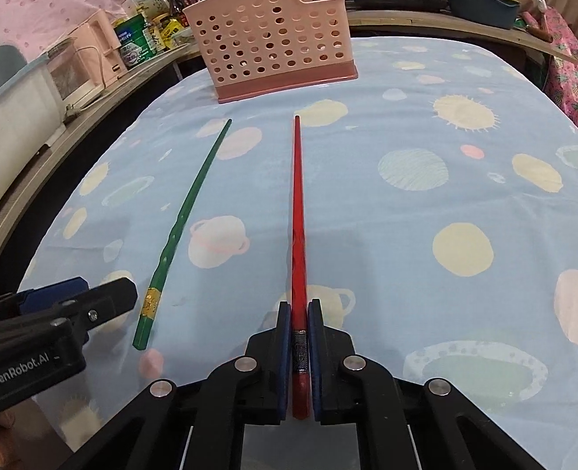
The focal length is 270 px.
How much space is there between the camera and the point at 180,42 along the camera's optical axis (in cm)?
69.4

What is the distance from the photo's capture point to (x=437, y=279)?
12.1 centimetres

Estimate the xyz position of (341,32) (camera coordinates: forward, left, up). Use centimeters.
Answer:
(24.7, -5.7, 23.2)

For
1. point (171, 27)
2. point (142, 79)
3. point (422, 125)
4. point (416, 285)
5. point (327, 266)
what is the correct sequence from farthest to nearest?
1. point (171, 27)
2. point (142, 79)
3. point (422, 125)
4. point (327, 266)
5. point (416, 285)

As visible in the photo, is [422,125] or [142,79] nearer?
[422,125]

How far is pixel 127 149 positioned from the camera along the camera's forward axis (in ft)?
1.110

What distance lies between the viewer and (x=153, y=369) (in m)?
0.129

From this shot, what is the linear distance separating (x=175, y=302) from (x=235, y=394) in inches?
4.23

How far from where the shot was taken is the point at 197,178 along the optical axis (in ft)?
0.738

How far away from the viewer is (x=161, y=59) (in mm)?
508

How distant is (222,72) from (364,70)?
7.20 inches

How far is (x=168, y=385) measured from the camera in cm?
6.3

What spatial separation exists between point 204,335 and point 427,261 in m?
0.124

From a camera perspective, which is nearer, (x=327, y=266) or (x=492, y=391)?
(x=492, y=391)

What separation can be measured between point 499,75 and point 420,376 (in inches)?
15.93

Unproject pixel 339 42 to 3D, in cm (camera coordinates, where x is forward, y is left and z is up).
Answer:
(26.0, -5.5, 22.5)

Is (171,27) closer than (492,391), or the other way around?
(492,391)

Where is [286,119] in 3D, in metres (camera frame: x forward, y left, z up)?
(0.253, 0.003, 0.113)

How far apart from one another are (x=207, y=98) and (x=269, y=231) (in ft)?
1.005

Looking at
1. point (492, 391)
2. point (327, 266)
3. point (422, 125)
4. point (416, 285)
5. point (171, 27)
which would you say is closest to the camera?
point (492, 391)

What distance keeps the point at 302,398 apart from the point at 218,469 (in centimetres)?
6.8

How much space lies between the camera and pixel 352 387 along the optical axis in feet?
0.220

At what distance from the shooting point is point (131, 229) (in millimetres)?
213
